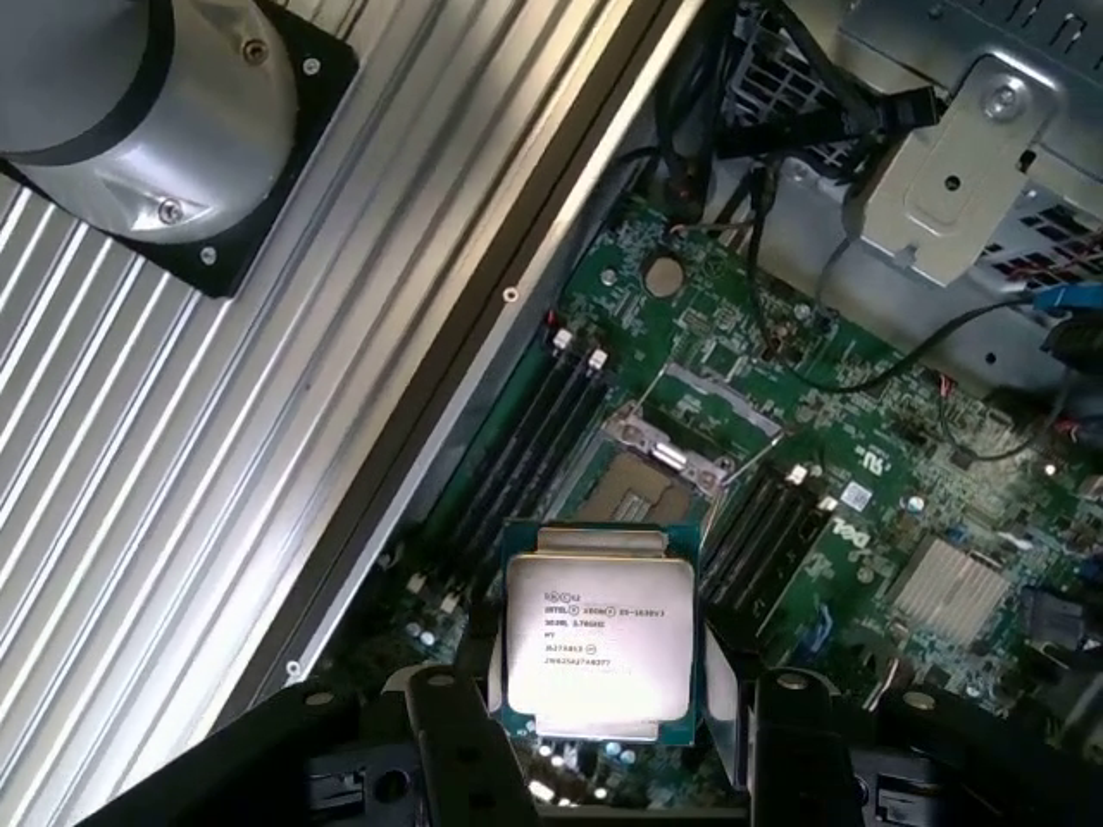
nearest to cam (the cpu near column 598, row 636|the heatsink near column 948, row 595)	cpu
